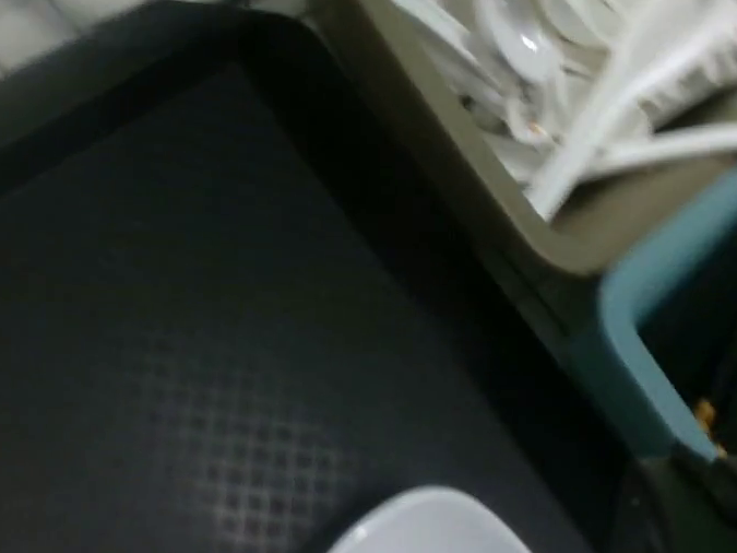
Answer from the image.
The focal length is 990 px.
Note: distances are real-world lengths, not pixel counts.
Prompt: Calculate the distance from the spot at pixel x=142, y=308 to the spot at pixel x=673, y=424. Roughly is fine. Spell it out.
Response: Twenty-four centimetres

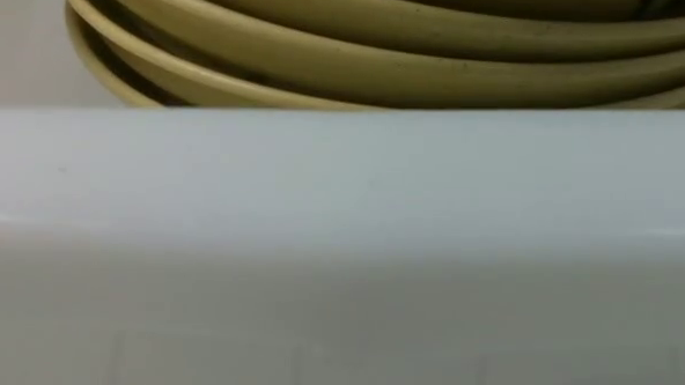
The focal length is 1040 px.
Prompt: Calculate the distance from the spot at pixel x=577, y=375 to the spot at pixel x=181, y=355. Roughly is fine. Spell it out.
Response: Six centimetres

